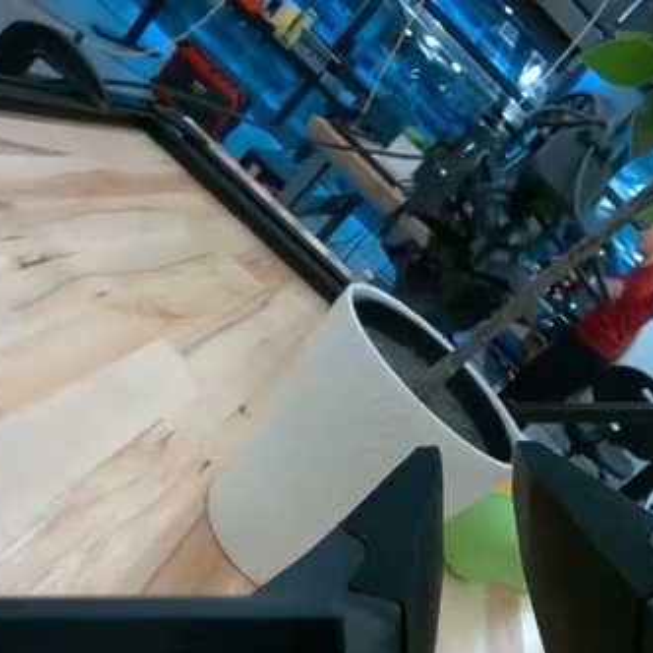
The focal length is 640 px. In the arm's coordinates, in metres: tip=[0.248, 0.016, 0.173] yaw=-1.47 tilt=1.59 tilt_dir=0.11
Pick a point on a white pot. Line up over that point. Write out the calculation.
White pot: pixel (343, 421)
Where the gripper would land: below the image
Error right in the image ≈ 0.014 m
Error up in the image ≈ 0.167 m
Image right, in the arm's axes = (cos(yaw), sin(yaw)) = (cos(-1.47), sin(-1.47)) = (0.101, -0.995)
Image up, in the arm's axes = (-sin(yaw), cos(yaw)) = (0.995, 0.101)
Move = error right × image right + error up × image up = 0.014 × (0.101, -0.995) + 0.167 × (0.995, 0.101) = (0.168, 0.003) m
New position = tip + move = (0.248, 0.016) + (0.168, 0.003) = (0.416, 0.019) m
Length of the move = √(0.168² + 0.003²) = 0.168 m
Already lined up (within 0.02 m)? 0.168 ≥ 0.02, so no
